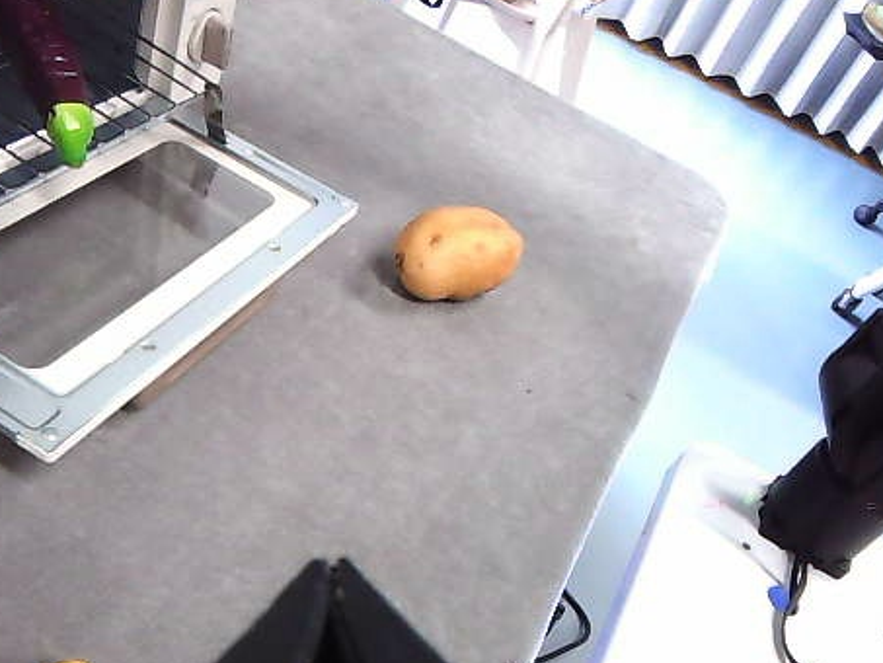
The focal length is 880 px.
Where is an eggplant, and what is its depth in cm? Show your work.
Location: (12, 0)
Endpoints: (16, 68), (68, 38)
Apparent size = sqrt((68 - 16)**2 + (68 - 38)**2) = 60 px
Physical size ~ 3.4 cm
Depth = focal length * physical size / apparent size = 880 * 3.4 / 60 = 49.9 cm
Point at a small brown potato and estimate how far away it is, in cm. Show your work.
Location: (459, 252)
Endpoints: (396, 253), (521, 253)
Apparent size = 521 - 396 = 125 px
Physical size ~ 8.7 cm
Depth = focal length * physical size / apparent size = 880 * 8.7 / 125 = 61.2 cm
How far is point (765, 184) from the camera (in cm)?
270.0
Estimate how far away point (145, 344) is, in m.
0.452
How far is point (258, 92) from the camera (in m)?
0.736
